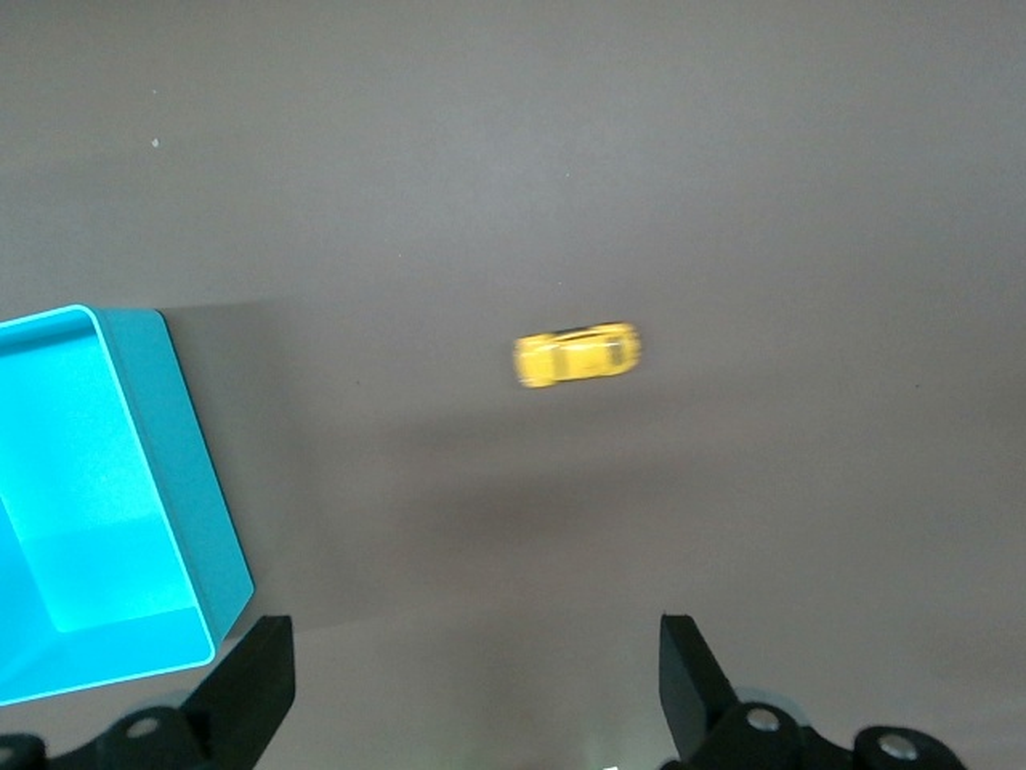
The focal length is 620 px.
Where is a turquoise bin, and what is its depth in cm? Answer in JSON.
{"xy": [125, 584], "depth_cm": 63.1}
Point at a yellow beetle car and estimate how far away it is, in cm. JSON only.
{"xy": [606, 348], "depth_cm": 57.1}
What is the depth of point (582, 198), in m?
0.55
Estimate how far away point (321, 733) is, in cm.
67.2
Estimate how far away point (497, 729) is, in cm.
66.6
